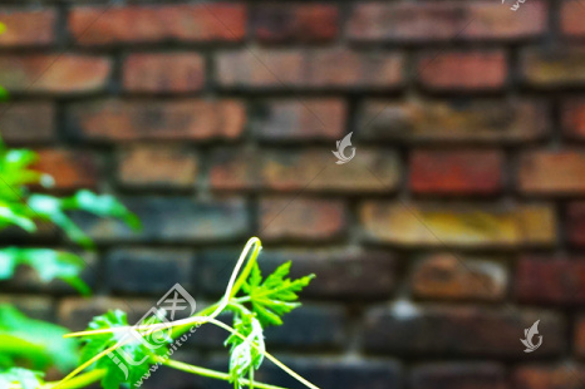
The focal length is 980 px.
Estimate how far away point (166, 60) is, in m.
1.231
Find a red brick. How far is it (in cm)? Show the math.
Location: (457, 331)
Edge pixels: (362, 331), (565, 334)
Size in the image = sqrt((565 - 362)**2 + (334 - 331)**2) = 203 px
True size ~ 24.6 cm
Distance = focal length * true size / size in the image = 980 * 24.6 / 203 = 118.8 cm
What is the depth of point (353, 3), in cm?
120.0
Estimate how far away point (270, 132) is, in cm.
121.2
